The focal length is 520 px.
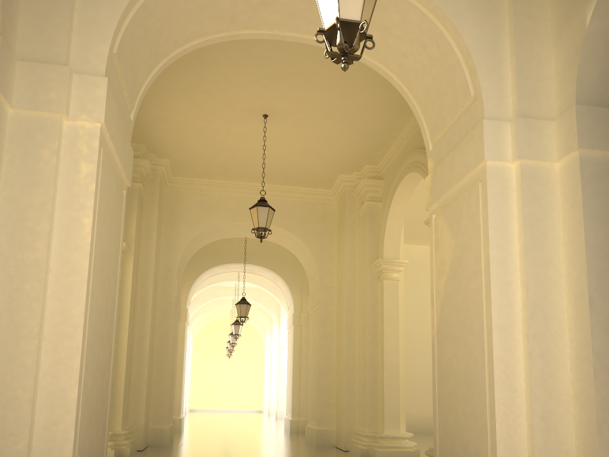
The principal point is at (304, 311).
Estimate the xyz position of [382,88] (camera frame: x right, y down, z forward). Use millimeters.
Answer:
(1369, -3908, 9120)

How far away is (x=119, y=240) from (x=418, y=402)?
1439cm

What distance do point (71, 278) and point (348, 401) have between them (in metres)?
8.69

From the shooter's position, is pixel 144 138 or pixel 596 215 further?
pixel 144 138

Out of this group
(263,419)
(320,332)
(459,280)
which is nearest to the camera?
(459,280)

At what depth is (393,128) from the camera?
413 inches

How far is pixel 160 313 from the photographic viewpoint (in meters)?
12.7

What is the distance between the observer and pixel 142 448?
11256mm

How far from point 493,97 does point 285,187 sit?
8677 mm

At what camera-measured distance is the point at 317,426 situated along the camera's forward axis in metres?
12.9

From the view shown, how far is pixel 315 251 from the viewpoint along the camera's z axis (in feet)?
44.5

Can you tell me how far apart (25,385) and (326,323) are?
31.9ft

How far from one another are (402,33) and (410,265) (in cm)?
1330

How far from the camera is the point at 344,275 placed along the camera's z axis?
12674mm

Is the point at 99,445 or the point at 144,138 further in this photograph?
the point at 144,138

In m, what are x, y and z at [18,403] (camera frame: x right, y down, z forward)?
(-2.19, 0.71, 3.99)

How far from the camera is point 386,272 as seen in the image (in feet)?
38.0

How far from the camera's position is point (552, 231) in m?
4.99

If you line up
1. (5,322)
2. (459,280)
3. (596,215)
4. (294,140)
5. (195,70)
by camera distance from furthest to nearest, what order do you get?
(294,140)
(195,70)
(459,280)
(596,215)
(5,322)

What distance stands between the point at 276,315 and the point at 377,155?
52.5 ft

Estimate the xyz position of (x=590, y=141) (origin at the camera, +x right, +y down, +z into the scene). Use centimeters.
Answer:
(264, -156, 480)

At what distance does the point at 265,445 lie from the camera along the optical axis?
1277 cm

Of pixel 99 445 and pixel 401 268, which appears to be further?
pixel 401 268
